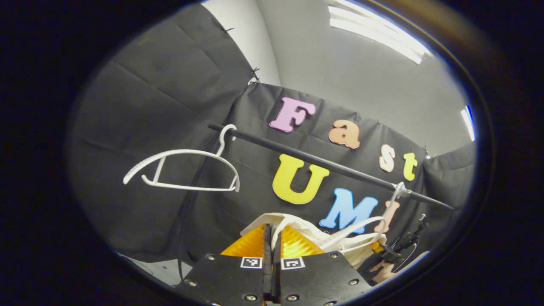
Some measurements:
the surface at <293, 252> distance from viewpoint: 0.076 meters.
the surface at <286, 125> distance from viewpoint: 0.929 meters.
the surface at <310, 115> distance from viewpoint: 0.930 meters.
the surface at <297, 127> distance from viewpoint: 0.917 meters.
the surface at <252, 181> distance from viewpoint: 0.834 meters.
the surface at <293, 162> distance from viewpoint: 0.826 meters.
